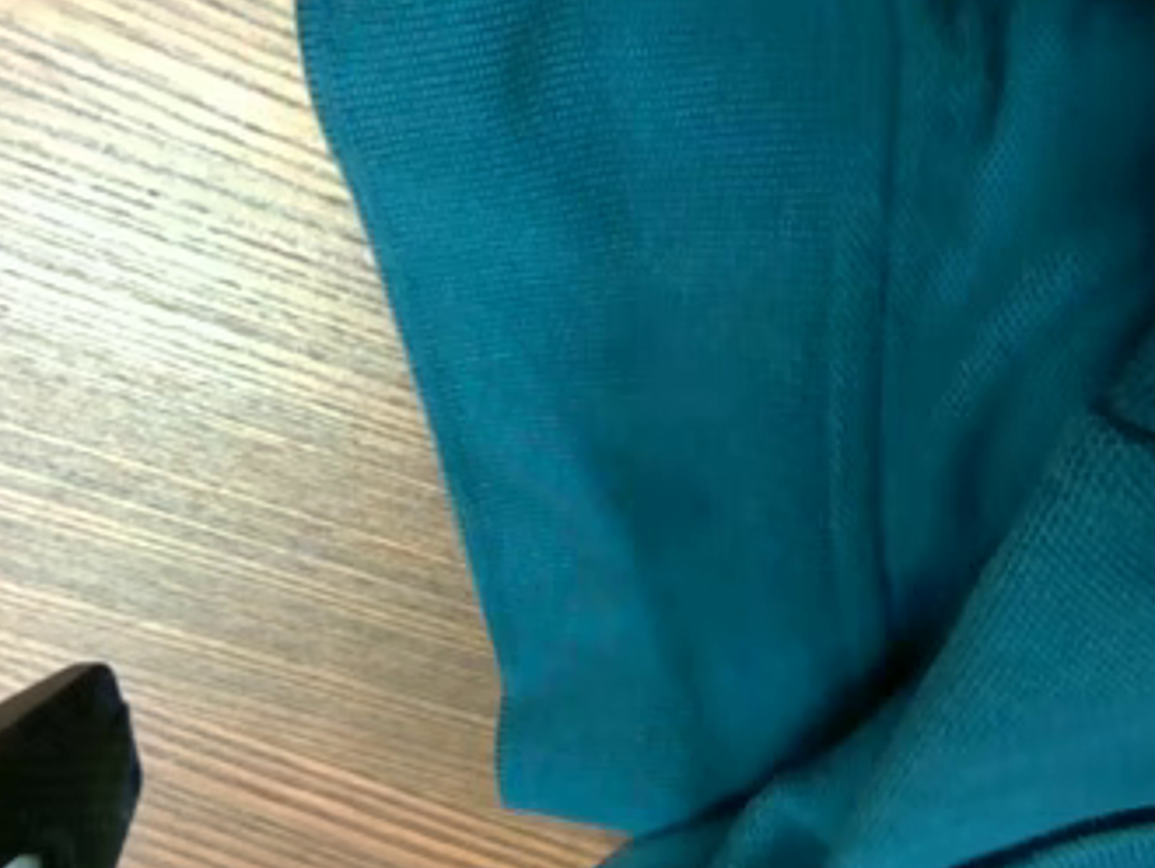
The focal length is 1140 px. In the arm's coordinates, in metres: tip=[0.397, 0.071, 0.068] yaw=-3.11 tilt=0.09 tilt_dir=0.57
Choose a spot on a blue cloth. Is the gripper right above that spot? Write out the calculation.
Blue cloth: at (1065, 120)
Spot straight below the gripper: (726, 302)
Error right in the image ≈ 0.043 m
Error up in the image ≈ 0.029 m
Image right, in the arm's axes = (cos(yaw), sin(yaw)) = (cos(-3.11), sin(-3.11)) = (-1.000, -0.032)
Image up, in the arm's axes = (-sin(yaw), cos(yaw)) = (0.032, -1.000)
Move = error right × image right + error up × image up = 0.043 × (-1.000, -0.032) + 0.029 × (0.032, -1.000) = (-0.042, -0.030) m
New position = tip + move = (0.397, 0.071) + (-0.042, -0.030) = (0.355, 0.041) m
Length of the move = √((-0.042)² + (-0.030)²) = 0.052 m
Lined up (within 0.02 m)? 0.052 ≥ 0.02, so no
